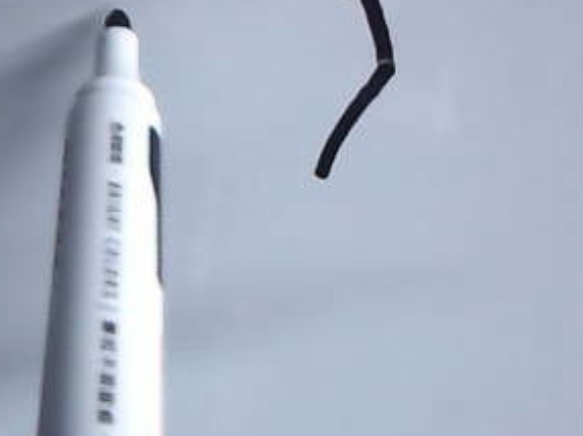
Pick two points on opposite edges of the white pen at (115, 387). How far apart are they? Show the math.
Physical size ~ 1.4 cm
Edges: (43, 381), (161, 392)
Size in pixels = sqrt((161 - 43)**2 + (392 - 381)**2) = 119 px
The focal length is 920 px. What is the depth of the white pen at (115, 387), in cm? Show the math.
Distance = focal length * physical size / size in pixels = 920 * 1.4 / 119 = 10.8 cm
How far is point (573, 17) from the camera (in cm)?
15.1
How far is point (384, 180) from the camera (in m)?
0.180
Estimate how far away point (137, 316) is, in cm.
11.4
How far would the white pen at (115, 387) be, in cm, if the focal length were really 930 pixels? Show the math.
Distance = focal length * physical size / size in pixels = 930 * 1.4 / 119 = 10.9 cm
